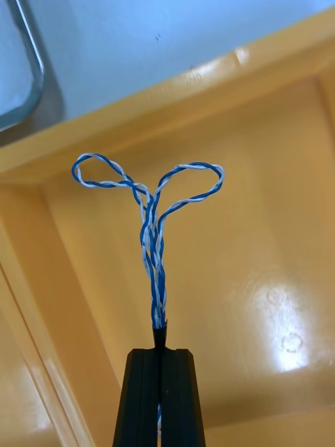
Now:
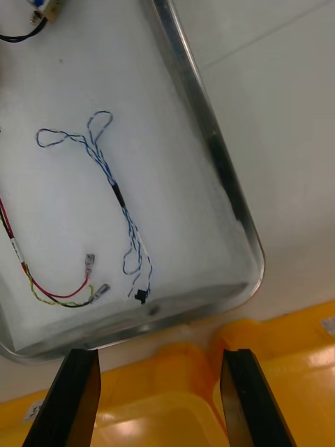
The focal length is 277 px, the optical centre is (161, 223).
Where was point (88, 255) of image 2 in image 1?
out of view
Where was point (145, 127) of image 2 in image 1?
out of view
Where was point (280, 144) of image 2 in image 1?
out of view
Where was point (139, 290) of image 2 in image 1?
out of view
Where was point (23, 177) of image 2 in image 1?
out of view
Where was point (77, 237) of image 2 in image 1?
out of view
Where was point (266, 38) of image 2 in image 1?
out of view
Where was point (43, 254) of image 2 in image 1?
out of view
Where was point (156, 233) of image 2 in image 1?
out of view
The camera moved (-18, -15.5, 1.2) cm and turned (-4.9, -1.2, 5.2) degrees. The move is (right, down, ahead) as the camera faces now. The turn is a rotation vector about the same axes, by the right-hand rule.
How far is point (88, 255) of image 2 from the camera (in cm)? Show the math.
In image 1: out of view, so can't triangulate
Depth by eye ≈ 24.5 cm
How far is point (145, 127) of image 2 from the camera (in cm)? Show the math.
In image 1: out of view, so can't triangulate
Depth by eye ≈ 21.2 cm
